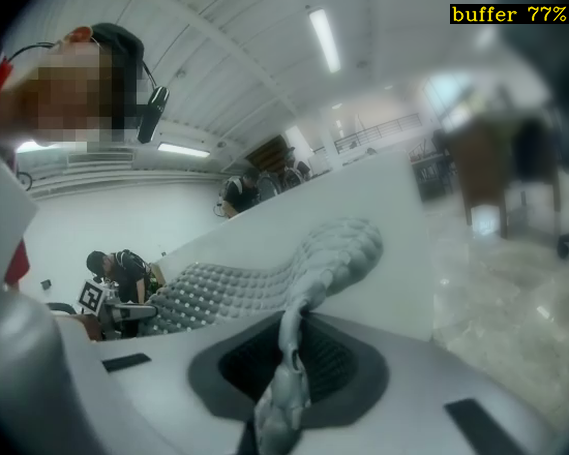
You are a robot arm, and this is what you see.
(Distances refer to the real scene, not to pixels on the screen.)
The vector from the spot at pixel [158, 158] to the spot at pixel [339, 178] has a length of 4.29 meters.
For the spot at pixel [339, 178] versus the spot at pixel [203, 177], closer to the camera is the spot at pixel [339, 178].
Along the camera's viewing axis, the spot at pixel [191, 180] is 4.08 meters out.
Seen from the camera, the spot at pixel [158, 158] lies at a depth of 2.96 meters.
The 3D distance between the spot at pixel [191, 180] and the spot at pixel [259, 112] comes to 2.61 meters.
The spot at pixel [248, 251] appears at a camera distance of 0.51 meters.
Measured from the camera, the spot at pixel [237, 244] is 0.52 meters away.
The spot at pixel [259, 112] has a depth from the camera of 3.00 meters.
